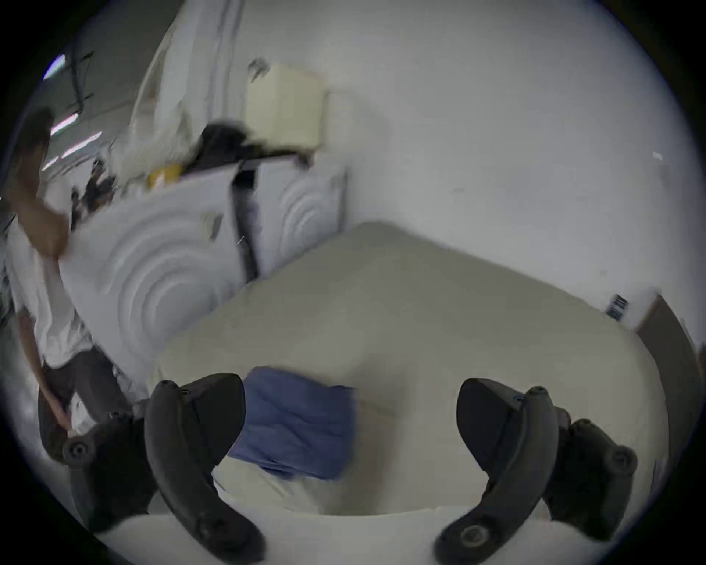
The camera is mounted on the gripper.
Relative to the camera, the surface at (285,169) is deeper than the surface at (327,310) by 134 millimeters.
In this image, the depth of the surface at (436,235) is roughly 1052 millimeters.
In this image, the depth of the surface at (252,312) is roughly 511 millimeters.
The surface at (441,231) appears at a camera distance of 1026 millimeters.
By my estimate, the surface at (380,436) is 294 millimeters from the camera.
The camera sees the surface at (359,408) at a depth of 336 millimeters.
